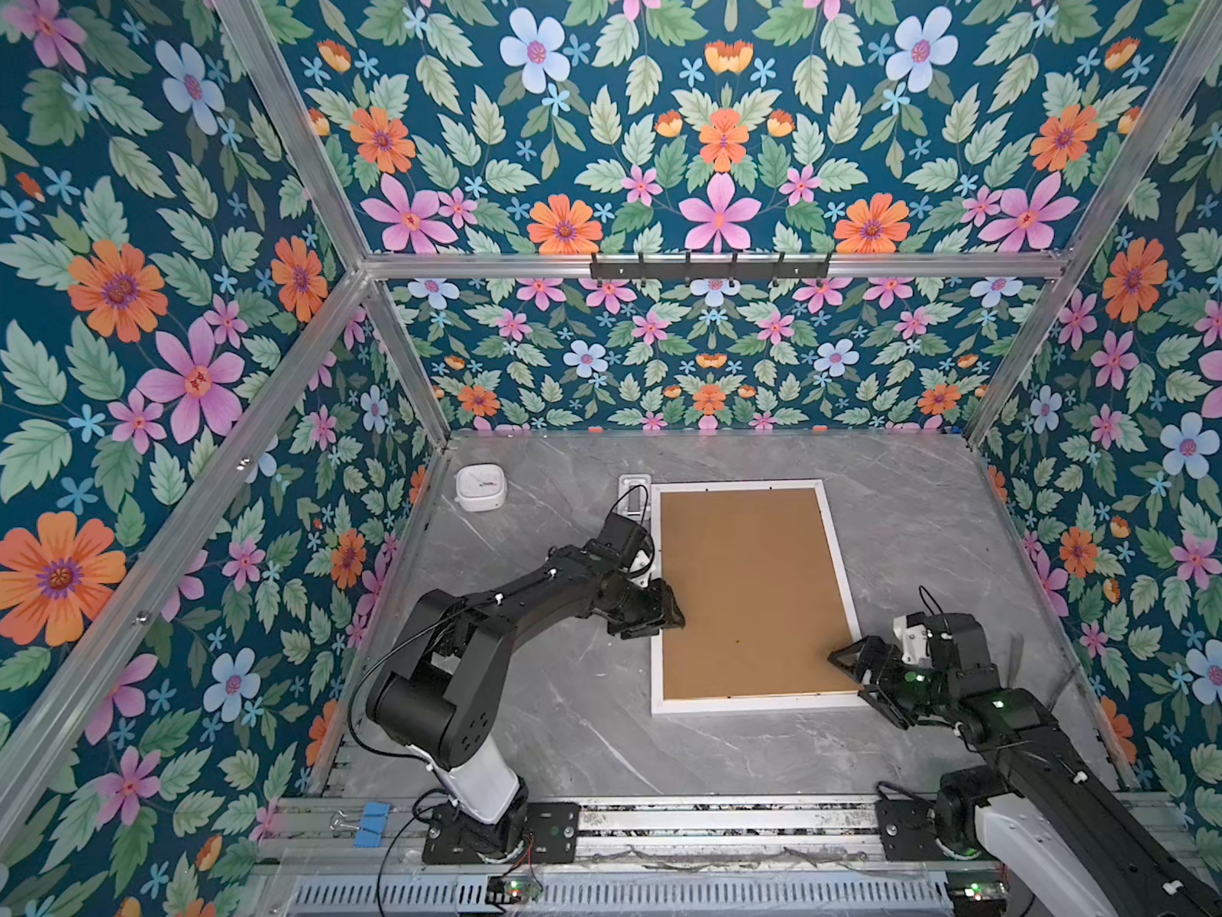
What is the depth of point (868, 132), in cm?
79.9
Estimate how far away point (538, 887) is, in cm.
70.2
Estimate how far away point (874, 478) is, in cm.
114.3
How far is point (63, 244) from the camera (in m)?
0.514
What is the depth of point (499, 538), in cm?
105.7
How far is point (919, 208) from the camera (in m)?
0.890
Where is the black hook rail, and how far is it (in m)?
(781, 271), 0.935 m
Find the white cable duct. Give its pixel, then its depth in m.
(636, 895), 0.710 m
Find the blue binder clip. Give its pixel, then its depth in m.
(369, 833), 0.756 m
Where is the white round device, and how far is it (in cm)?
(478, 487), 108.9 cm
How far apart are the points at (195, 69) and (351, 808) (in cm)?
94.9
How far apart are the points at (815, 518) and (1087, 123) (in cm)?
71.3
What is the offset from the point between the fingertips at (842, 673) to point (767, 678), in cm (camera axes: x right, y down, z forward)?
-10.8, 1.6, 2.2
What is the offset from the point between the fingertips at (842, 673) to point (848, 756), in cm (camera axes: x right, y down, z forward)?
0.2, 11.5, -1.8
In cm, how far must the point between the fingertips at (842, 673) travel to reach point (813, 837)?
21.9
